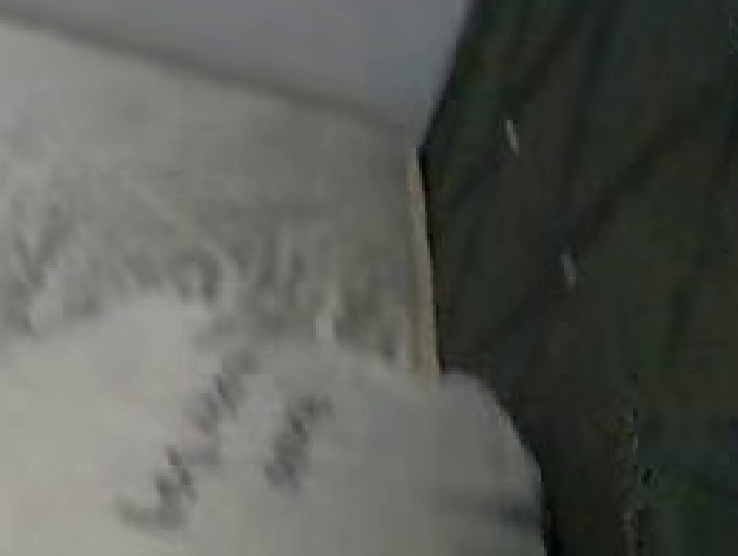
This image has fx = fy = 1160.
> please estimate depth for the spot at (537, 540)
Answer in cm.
56.7 centimetres
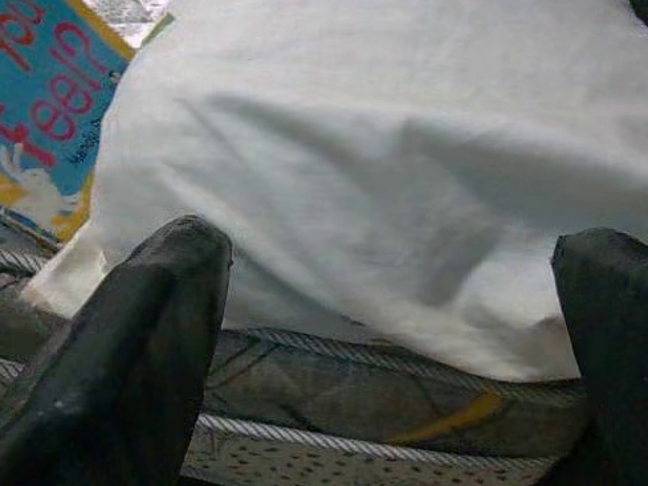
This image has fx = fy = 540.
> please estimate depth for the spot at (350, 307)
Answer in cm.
23.8 centimetres
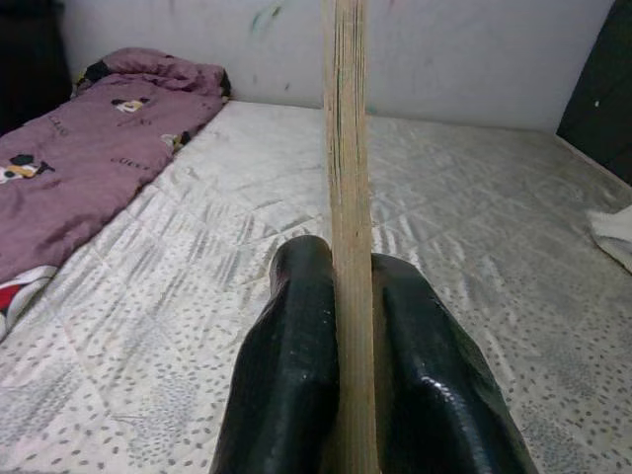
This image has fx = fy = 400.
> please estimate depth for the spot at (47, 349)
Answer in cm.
51.8 centimetres
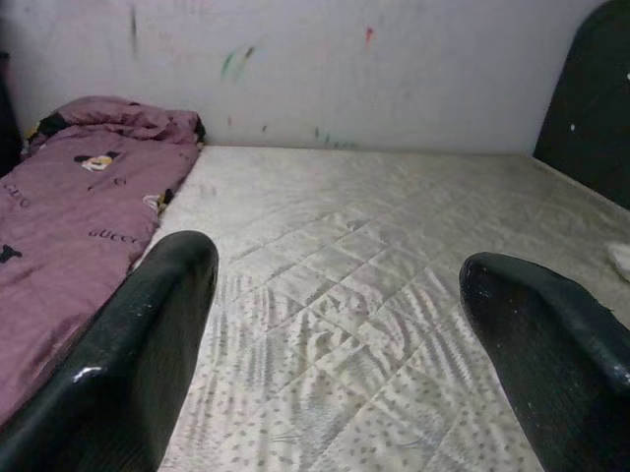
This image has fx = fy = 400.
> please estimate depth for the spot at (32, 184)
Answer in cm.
95.4 centimetres
